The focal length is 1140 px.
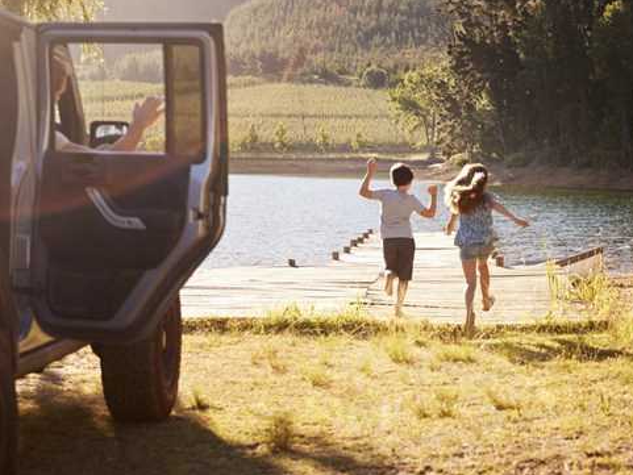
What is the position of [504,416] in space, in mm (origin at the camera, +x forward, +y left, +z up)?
(6704, -1101, -1047)

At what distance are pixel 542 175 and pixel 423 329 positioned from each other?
57.2 metres

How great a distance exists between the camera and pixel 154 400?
6428 mm

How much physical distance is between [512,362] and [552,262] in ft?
17.0

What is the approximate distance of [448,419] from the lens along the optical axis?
670 cm

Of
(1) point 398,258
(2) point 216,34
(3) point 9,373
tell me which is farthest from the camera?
(1) point 398,258

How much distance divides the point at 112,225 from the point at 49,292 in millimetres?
416

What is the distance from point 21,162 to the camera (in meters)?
5.06

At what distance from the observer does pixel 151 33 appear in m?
5.19

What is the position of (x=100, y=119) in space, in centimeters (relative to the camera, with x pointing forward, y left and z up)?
(754, 143, 78)

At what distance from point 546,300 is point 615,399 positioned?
16.6 ft

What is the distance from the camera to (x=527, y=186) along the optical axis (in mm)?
65757

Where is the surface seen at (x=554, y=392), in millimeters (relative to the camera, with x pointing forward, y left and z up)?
(7322, -1523, -993)

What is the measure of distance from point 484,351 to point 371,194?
2380mm

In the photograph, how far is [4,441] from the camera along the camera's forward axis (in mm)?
4424

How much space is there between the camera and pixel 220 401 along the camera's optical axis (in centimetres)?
741

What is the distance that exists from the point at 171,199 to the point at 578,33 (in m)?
60.4

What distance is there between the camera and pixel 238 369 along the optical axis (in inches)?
337

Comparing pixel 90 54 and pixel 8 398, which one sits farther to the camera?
pixel 90 54

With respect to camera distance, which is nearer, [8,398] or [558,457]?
[8,398]

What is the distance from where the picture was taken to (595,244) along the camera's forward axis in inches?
1157

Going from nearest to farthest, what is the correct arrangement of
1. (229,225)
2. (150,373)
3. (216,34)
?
(216,34) → (150,373) → (229,225)

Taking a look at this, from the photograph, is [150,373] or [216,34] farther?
[150,373]
